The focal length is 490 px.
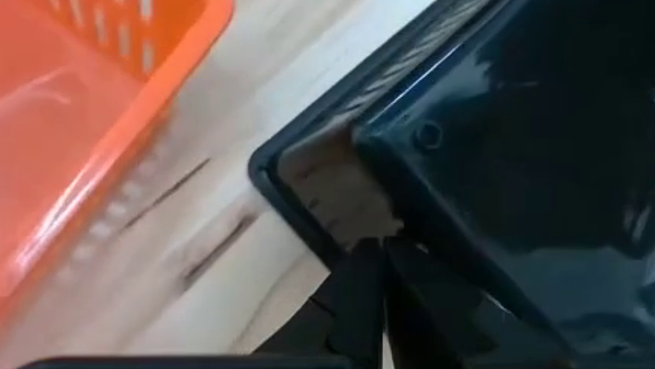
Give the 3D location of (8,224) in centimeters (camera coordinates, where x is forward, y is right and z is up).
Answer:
(13.4, -8.7, -1.1)

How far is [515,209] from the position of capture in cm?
10.3

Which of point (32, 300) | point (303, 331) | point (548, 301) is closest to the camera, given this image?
point (303, 331)

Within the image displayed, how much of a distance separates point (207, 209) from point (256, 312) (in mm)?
33

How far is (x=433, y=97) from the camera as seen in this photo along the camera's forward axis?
0.335 ft

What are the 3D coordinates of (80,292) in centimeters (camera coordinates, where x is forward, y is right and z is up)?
(13.5, -6.8, -3.0)

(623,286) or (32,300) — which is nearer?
(623,286)

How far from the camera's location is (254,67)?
15.5 cm

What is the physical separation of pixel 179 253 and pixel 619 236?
11.4 centimetres

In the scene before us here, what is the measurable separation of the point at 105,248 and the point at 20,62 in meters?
0.059

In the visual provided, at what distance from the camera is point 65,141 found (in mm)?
139

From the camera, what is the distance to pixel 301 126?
154 mm

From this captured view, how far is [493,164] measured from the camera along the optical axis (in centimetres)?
10.3

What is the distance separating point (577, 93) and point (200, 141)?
103 mm

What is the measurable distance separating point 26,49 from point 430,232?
12.5 cm

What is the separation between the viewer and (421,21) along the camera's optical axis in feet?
0.549

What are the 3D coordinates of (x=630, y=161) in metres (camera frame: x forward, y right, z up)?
(0.112, 0.070, 0.005)

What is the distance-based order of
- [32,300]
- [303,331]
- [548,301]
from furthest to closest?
[32,300]
[548,301]
[303,331]

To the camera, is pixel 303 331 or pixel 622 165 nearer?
pixel 303 331

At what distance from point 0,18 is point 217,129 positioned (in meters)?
0.068

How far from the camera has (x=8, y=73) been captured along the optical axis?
139 millimetres

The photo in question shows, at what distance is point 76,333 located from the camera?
0.134m

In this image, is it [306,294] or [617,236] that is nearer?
[617,236]
